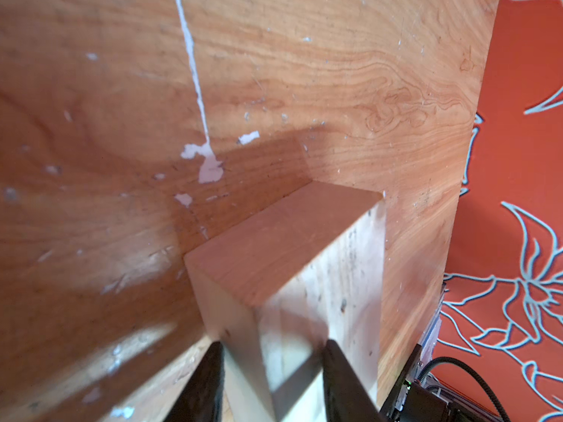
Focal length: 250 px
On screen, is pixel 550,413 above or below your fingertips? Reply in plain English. Pixel 550,413 appears below the fingertips in the shot.
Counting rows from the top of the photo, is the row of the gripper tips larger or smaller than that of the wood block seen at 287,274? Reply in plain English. The row number is larger for the gripper tips.
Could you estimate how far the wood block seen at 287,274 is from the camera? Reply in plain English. The depth of the wood block seen at 287,274 is 7.2 cm.
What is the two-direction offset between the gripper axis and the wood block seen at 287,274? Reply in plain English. Centering the claw on the wood block seen at 287,274 means moving it 0.4 cm right and 4.0 cm up.
